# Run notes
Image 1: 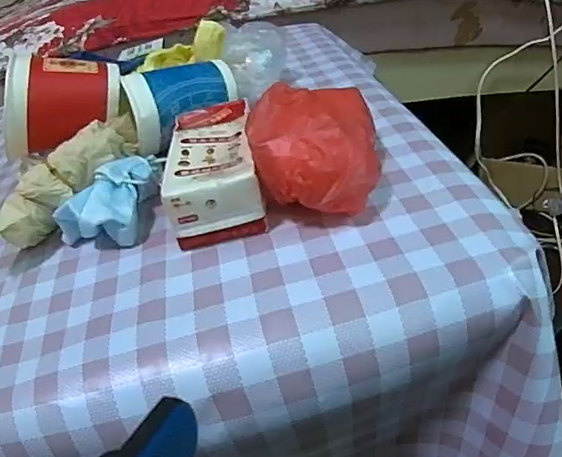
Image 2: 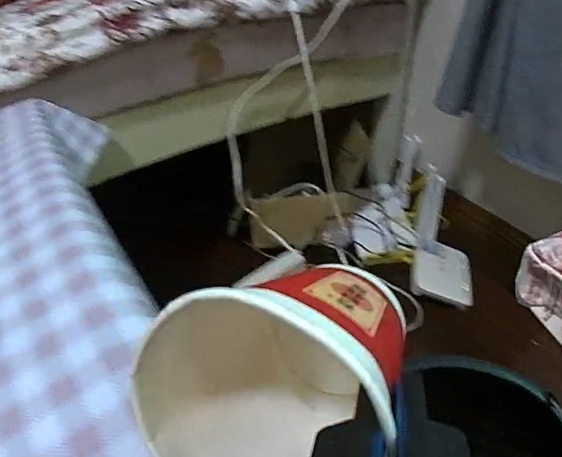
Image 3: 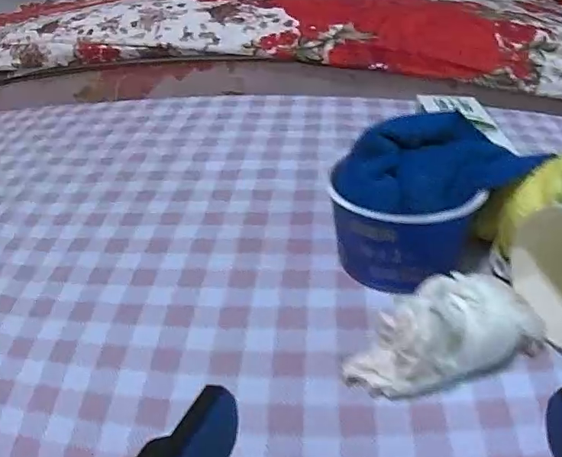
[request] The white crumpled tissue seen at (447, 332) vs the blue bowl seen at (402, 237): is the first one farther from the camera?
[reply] No.
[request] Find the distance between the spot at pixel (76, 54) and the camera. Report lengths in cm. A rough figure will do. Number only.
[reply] 51
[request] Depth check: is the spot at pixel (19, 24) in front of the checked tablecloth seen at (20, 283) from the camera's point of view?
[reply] No.
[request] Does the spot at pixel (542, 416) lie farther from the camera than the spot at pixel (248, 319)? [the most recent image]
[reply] No.
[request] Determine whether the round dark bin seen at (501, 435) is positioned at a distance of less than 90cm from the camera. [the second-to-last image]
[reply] Yes.
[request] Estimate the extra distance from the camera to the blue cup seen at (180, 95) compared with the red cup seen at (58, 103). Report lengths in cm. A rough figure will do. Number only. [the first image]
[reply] 4
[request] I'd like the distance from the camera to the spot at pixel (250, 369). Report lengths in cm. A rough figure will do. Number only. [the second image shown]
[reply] 14
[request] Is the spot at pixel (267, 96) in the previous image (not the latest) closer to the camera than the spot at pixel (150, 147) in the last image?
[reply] No.
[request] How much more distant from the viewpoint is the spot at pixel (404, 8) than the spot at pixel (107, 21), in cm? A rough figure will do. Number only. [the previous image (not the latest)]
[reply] 27
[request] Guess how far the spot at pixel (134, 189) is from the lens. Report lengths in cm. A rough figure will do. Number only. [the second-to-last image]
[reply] 115
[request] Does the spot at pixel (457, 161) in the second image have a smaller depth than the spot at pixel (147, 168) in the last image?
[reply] No.
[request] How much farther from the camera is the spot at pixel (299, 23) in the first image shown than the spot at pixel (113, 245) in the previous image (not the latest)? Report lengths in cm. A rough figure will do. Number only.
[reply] 36
